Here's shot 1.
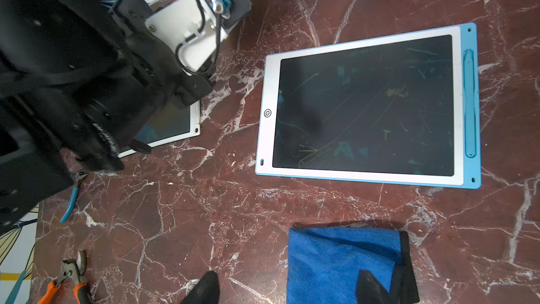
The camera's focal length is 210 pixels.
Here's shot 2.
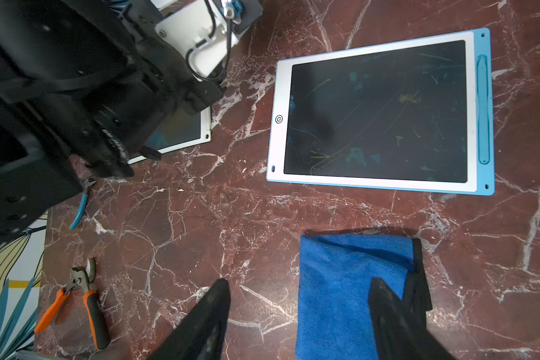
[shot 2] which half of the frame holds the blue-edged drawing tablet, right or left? right
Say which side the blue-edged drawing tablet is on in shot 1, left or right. right
